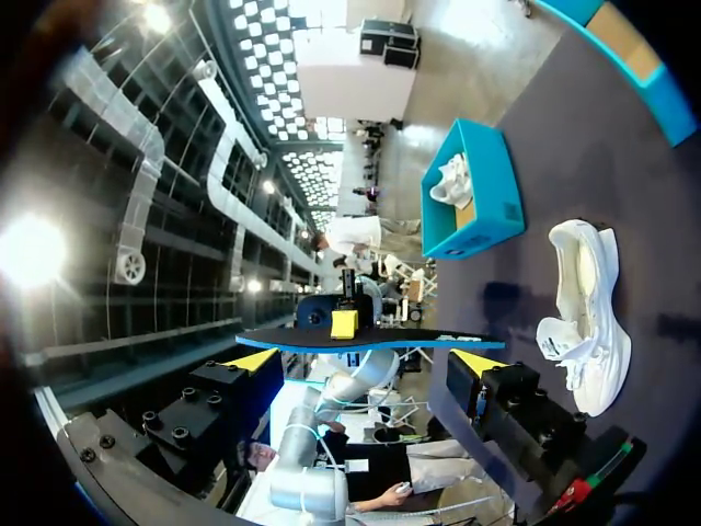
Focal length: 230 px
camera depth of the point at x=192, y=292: 4.4 meters
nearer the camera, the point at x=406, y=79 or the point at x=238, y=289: the point at x=406, y=79
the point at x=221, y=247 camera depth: 5.4 meters
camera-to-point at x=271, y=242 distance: 7.2 meters
